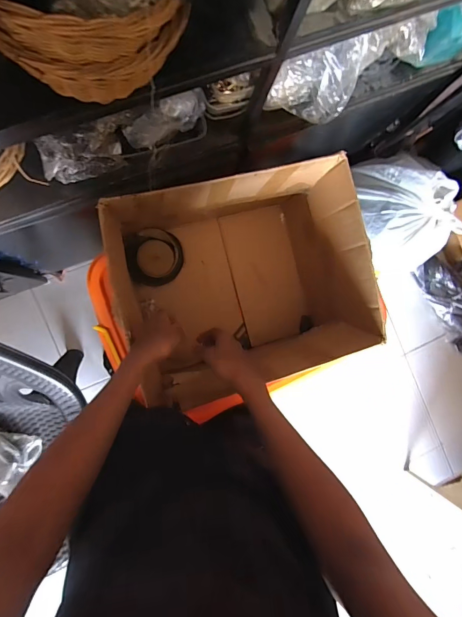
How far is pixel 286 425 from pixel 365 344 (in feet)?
0.864

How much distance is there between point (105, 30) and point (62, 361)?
3.717ft

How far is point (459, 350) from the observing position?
4.895 ft

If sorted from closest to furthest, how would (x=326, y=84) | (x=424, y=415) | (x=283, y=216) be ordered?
(x=326, y=84) → (x=283, y=216) → (x=424, y=415)

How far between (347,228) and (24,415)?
0.971 m

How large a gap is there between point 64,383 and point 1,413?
31.3cm

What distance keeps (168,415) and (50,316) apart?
0.966 metres

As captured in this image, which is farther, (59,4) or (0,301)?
(0,301)

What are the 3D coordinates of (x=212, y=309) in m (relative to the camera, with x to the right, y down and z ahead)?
(-0.049, 0.002, 0.964)

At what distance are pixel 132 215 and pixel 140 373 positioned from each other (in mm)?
287

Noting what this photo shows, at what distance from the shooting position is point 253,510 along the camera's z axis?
0.406 m

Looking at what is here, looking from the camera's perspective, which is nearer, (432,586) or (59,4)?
(59,4)

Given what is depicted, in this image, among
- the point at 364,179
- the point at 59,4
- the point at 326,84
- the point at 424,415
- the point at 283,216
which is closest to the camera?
the point at 59,4

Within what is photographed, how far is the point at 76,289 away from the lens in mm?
1291

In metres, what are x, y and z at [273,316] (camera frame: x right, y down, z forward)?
(0.110, 0.020, 0.958)

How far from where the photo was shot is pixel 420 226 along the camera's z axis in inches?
44.69

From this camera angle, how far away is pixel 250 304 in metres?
0.954

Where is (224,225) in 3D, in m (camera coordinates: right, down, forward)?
(-0.017, -0.212, 0.940)

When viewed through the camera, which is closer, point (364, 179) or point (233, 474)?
point (233, 474)

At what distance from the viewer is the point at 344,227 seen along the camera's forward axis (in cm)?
69.8

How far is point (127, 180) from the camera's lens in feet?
2.307

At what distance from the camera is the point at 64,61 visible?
1.066ft

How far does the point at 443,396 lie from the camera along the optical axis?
4.942 feet
